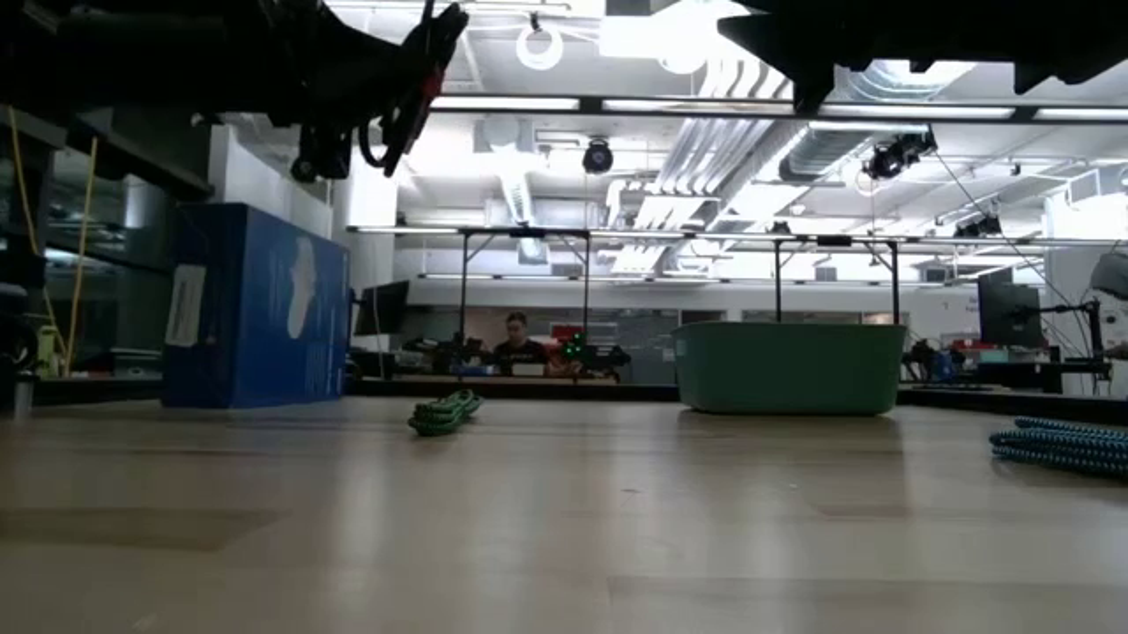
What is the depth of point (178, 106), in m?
0.35
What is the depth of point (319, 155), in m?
0.41
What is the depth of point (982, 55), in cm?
38.1
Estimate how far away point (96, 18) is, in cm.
32.7
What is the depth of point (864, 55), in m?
0.39
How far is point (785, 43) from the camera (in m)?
0.41
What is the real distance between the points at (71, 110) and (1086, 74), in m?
0.65
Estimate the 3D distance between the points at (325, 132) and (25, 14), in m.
0.17
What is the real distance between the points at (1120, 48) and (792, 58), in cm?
19.7
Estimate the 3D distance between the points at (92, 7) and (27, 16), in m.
0.04
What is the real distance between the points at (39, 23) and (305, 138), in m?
0.15
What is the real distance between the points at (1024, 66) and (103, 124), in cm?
59.5
